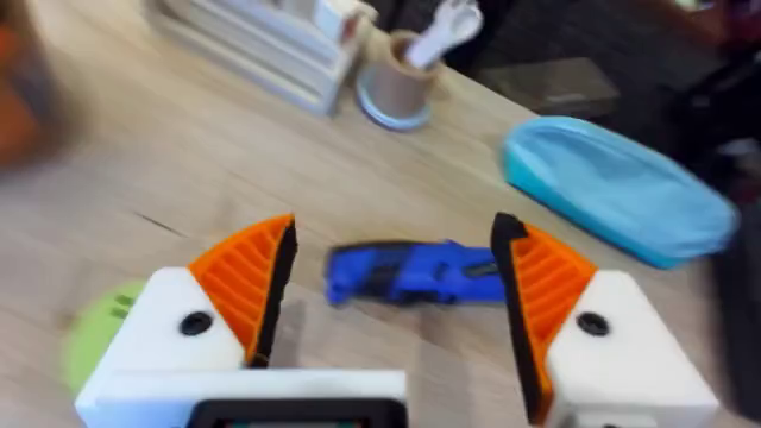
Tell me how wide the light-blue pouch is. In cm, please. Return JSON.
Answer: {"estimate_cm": 10.4}
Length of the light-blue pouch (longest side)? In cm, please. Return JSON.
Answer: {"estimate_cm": 24.2}
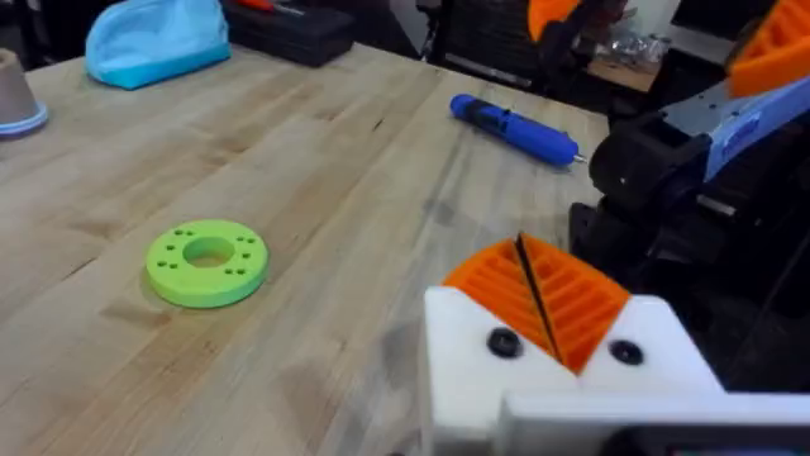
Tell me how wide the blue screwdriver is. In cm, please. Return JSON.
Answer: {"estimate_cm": 4.4}
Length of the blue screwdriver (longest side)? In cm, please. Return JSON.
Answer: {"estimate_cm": 20.9}
